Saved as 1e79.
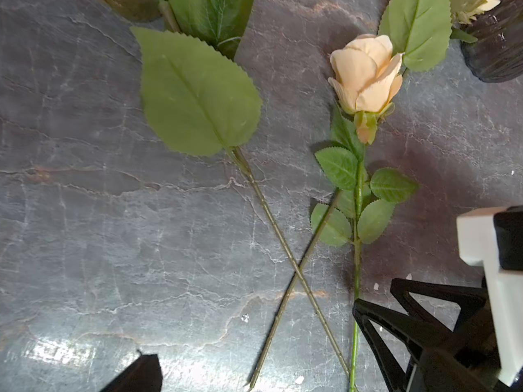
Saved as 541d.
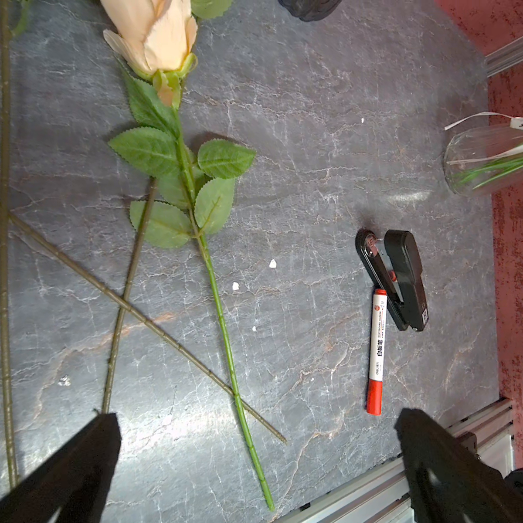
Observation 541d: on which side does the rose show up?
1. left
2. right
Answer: 1. left
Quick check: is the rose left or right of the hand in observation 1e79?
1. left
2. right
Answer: 2. right
